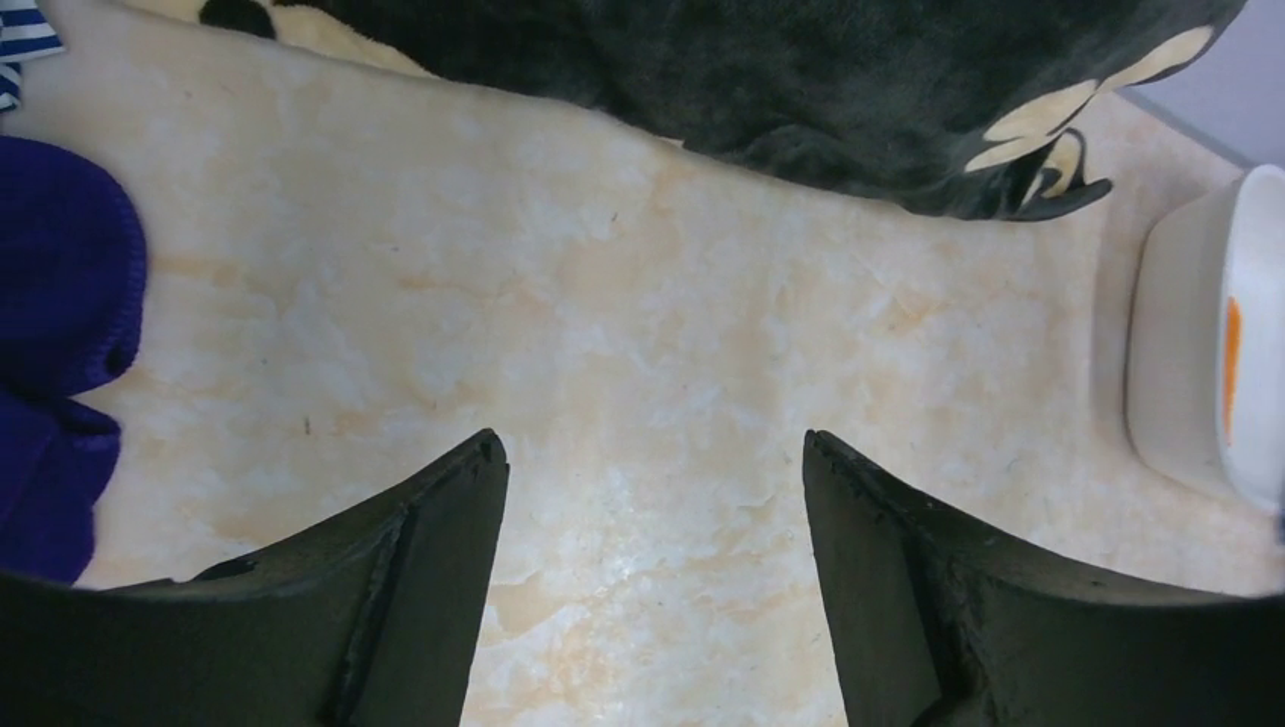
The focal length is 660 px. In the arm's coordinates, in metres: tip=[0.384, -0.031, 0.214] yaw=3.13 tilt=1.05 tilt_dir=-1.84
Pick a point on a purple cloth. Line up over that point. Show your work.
Purple cloth: pixel (73, 250)
Where the gripper would land: (498, 446)
Gap right in the picture ≈ -0.170 m
Gap up in the picture ≈ 0.076 m
Picture right, in the arm's axes = (cos(yaw), sin(yaw)) = (cos(3.13), sin(3.13)) = (-1.000, 0.012)
Picture up, in the arm's axes = (-sin(yaw), cos(yaw)) = (-0.012, -1.000)
Move = gap right × picture right + gap up × picture up = -0.170 × (-1.000, 0.012) + 0.076 × (-0.012, -1.000) = (0.169, -0.078) m
Goal = tip + move = (0.384, -0.031) + (0.169, -0.078) = (0.553, -0.109) m
Distance to move = √(0.169² + (-0.078)²) = 0.186 m
Already lined up (within 0.02 m)? 0.186 ≥ 0.02, so no
